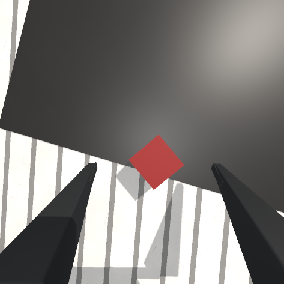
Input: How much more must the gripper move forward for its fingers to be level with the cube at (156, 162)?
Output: Approx. 0.8 cm
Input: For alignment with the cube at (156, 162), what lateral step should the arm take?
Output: Right: 0.2 cm
